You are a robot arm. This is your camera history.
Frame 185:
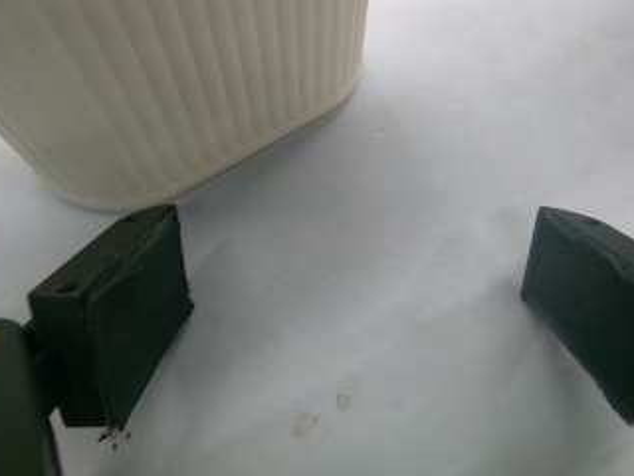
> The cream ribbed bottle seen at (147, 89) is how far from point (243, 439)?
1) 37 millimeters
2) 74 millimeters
2)
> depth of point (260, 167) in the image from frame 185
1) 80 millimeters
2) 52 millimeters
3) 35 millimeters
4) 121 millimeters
4)
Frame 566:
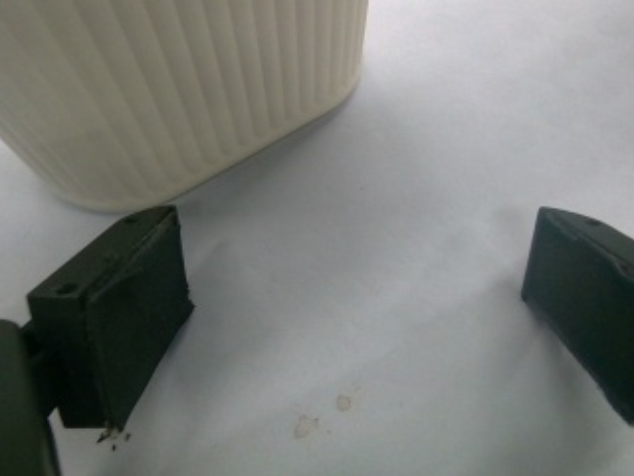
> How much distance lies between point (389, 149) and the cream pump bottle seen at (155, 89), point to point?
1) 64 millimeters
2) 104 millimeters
1)
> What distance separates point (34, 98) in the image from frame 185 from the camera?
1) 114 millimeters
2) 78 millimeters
2)
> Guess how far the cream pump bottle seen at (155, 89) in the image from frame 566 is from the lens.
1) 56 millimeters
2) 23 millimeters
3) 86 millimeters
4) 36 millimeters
3)
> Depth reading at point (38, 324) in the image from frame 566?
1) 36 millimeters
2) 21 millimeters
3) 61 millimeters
3)
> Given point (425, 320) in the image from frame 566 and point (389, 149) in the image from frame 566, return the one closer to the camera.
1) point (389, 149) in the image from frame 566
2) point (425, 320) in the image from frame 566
2)
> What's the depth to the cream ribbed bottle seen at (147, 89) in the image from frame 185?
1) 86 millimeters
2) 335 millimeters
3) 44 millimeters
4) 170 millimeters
1)
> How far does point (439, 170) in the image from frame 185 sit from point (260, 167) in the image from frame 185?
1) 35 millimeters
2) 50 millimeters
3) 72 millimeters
2)
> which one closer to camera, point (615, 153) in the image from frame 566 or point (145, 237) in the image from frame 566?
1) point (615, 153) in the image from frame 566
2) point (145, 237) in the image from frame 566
2)
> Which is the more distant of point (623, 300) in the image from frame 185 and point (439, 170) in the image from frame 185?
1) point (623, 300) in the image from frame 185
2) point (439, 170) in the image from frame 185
2)
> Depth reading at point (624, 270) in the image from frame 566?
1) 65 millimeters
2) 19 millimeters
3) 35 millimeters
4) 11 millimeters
1)
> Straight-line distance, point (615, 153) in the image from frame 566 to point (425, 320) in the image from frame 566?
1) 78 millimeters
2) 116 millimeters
1)
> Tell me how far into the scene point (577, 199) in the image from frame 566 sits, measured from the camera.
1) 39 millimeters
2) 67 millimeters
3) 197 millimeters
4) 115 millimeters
4)
